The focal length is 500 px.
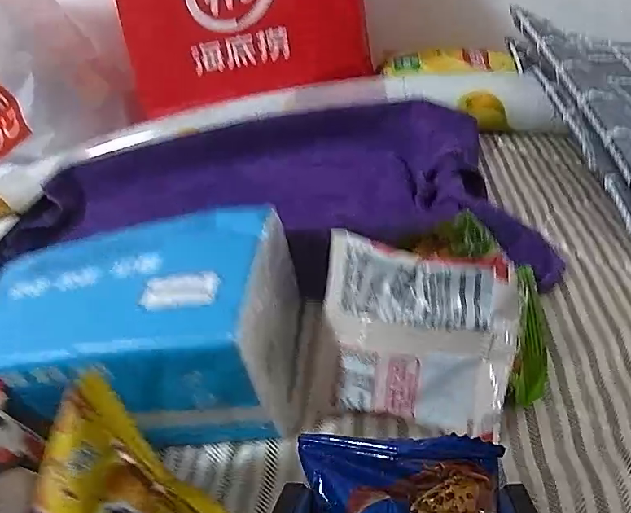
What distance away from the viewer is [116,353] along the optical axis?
0.152 m

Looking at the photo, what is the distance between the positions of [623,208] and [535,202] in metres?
0.057

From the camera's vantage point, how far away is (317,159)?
381 millimetres

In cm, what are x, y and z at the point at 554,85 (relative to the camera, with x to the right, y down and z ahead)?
(18.8, -15.3, 36.9)

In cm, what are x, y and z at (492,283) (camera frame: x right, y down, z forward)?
(5.9, 0.8, 16.0)

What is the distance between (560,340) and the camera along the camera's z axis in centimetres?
19.2

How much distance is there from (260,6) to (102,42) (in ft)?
0.715

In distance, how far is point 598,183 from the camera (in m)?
0.313

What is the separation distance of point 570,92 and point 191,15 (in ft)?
1.100

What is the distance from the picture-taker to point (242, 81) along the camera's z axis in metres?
0.460

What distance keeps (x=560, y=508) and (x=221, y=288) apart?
0.432ft

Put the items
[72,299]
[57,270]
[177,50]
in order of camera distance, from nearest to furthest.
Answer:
[72,299] < [57,270] < [177,50]

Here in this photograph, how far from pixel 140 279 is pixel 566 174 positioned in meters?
0.294

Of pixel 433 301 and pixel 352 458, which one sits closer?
pixel 352 458

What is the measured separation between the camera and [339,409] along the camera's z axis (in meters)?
0.184

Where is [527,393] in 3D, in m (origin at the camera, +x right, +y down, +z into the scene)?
(0.078, 0.049, 0.169)

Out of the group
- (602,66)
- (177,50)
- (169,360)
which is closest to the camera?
(169,360)

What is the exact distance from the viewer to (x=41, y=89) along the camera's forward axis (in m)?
0.440

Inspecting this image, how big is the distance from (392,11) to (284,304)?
1.438 feet

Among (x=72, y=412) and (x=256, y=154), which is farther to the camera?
(x=256, y=154)

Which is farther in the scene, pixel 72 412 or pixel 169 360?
pixel 169 360

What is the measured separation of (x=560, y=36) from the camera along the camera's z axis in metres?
0.365

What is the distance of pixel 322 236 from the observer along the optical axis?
228mm
